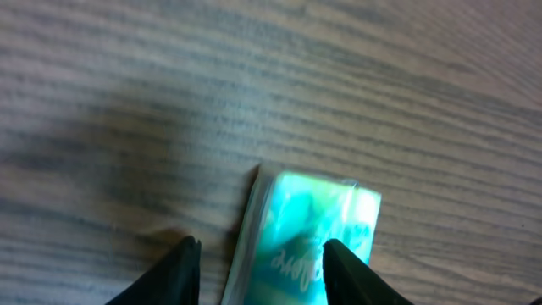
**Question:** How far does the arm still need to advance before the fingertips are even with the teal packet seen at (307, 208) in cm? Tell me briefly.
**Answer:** 1.0 cm forward.

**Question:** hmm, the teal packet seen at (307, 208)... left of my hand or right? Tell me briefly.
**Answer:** My answer: right.

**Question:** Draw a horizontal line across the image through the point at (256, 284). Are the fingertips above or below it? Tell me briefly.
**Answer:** The fingertips appear above the point at (256, 284) in the image.

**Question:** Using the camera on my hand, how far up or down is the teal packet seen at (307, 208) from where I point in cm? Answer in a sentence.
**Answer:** Shift 1.1 cm up to line up.

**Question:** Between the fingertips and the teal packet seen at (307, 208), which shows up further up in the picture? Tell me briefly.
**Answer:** In the picture, the teal packet seen at (307, 208) appears further up.

